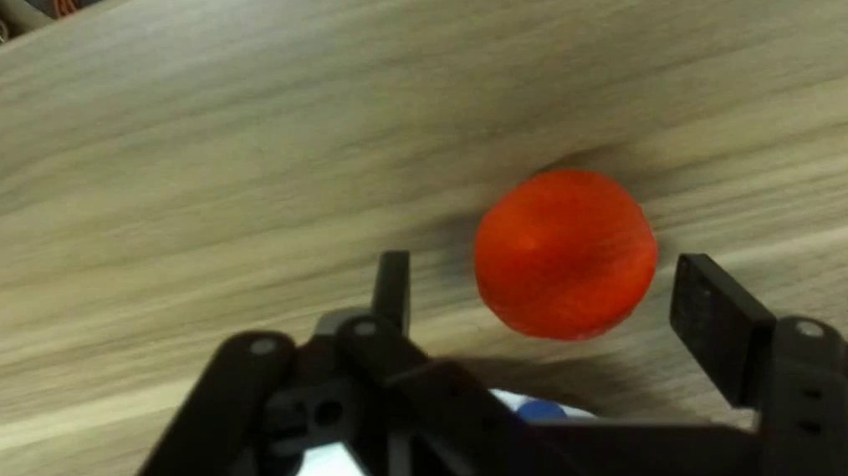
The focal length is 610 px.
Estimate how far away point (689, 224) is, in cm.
17.6
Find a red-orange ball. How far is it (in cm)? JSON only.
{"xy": [566, 254], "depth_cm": 13.5}
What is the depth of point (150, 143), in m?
0.180
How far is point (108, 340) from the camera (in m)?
0.213
